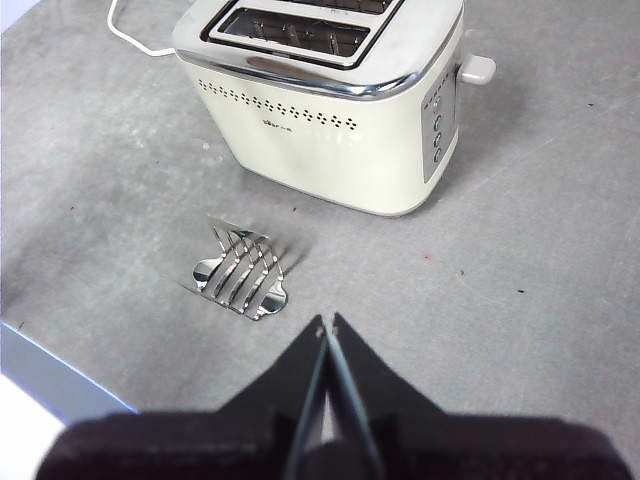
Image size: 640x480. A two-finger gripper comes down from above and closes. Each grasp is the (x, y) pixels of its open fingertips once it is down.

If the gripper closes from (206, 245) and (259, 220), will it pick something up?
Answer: Yes

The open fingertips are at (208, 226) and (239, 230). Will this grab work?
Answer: No

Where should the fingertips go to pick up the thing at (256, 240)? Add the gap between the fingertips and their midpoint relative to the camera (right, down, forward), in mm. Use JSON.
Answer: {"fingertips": [[221, 253], [241, 224]], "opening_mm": 41, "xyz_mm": [-107, 0, 502]}

